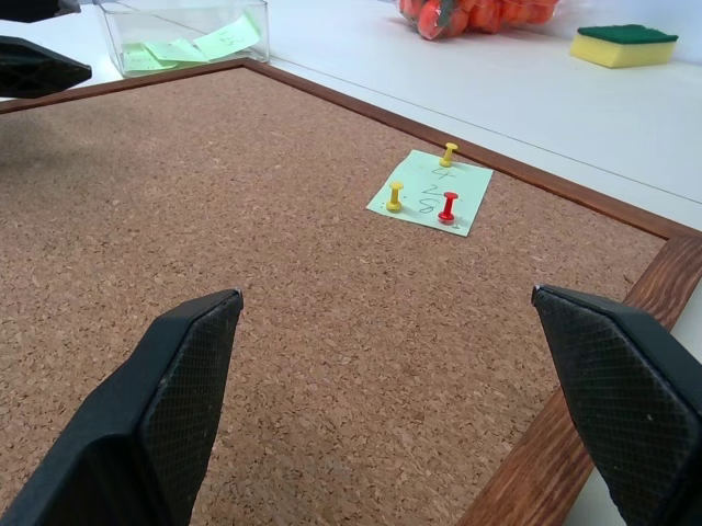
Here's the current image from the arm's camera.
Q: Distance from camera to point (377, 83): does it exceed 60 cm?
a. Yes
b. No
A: b
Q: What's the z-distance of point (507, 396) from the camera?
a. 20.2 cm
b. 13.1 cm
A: b
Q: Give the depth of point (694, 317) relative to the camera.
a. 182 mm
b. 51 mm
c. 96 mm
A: a
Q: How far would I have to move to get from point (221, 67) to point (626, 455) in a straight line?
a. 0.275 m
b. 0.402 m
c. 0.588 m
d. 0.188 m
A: b
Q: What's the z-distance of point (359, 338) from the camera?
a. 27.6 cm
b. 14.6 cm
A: b
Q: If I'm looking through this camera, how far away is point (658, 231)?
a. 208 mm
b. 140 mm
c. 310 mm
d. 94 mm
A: a
